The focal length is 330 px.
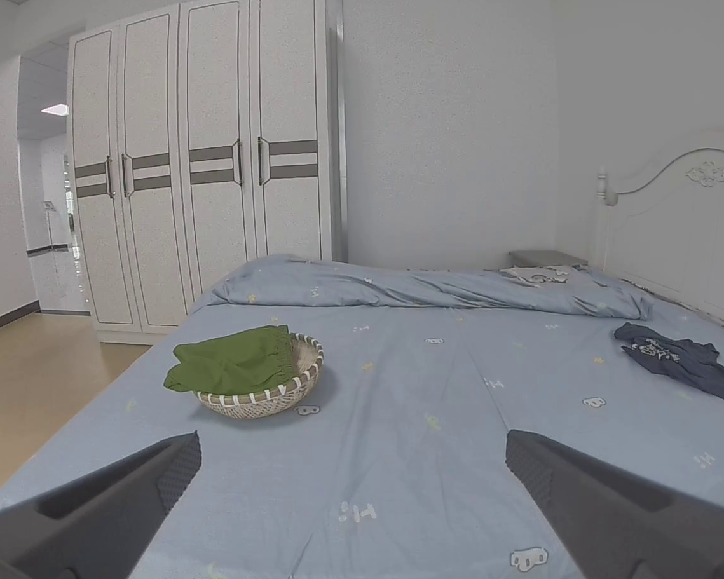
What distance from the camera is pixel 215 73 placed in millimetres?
1381

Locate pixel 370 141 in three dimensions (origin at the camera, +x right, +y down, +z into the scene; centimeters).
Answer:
(6.0, -95.4, 200.6)

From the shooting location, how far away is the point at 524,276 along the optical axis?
4.947 ft

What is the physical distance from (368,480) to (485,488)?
0.562 ft

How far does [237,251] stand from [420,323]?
1.091 m

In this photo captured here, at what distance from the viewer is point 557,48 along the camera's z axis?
1786mm

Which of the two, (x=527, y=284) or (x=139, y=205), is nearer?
(x=527, y=284)

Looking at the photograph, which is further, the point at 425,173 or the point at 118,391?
the point at 425,173

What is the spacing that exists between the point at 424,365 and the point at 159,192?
5.296ft

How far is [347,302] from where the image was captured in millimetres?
1200

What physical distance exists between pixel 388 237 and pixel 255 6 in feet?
5.213

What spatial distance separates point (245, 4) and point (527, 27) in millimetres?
1875

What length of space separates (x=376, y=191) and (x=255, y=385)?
1738mm

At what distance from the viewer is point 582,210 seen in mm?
1853

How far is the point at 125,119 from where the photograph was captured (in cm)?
140.6

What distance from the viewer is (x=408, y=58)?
1.850 m

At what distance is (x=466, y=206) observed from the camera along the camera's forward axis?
7.021 ft

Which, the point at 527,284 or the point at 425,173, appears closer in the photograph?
the point at 527,284

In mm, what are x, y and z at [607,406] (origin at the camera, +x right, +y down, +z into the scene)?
(510, 246, 577)

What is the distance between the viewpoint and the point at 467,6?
173.7cm

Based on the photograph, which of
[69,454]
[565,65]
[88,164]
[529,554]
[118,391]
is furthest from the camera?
[565,65]

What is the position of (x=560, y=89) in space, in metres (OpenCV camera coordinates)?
(1.409, -1.377, 1.876)

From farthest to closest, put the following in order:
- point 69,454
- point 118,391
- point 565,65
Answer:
1. point 565,65
2. point 118,391
3. point 69,454
